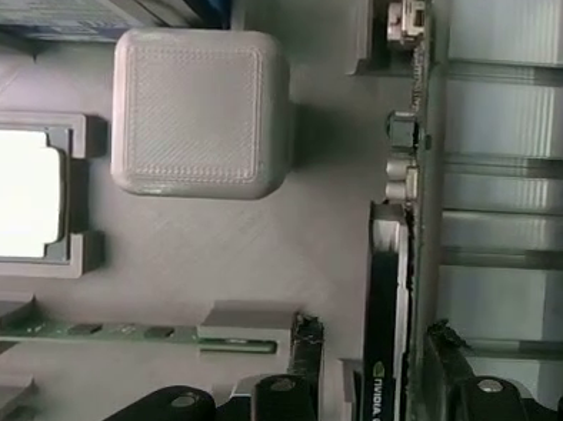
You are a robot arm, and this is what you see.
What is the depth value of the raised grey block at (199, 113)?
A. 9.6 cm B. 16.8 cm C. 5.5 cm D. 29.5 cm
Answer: A.
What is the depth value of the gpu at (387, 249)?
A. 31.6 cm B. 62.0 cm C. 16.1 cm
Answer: C.
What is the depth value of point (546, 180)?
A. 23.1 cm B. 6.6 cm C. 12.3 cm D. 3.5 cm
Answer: A.
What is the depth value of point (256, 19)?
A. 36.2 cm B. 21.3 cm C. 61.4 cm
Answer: B.
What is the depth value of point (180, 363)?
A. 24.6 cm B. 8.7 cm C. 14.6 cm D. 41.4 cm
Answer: A.
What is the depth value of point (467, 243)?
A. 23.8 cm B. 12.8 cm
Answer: A.
